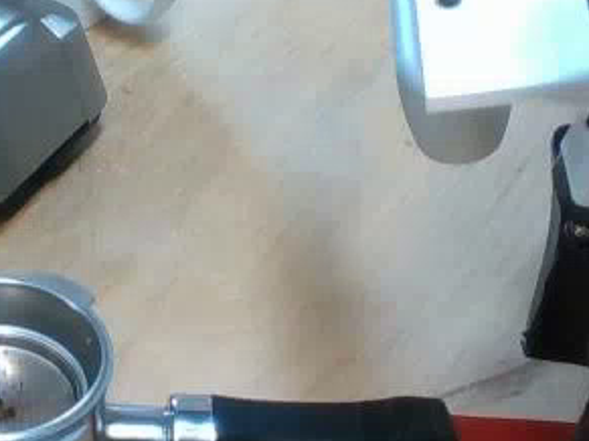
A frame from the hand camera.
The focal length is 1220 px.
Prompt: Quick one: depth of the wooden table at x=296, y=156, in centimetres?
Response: 48.0 centimetres.

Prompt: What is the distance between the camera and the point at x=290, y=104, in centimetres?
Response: 50.5 centimetres.

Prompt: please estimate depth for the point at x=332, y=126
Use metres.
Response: 0.496 metres.

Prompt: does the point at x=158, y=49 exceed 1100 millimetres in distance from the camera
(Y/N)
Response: N.

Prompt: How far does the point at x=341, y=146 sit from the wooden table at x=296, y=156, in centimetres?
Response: 1.9 centimetres.

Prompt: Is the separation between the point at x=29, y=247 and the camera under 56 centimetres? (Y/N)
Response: Y.

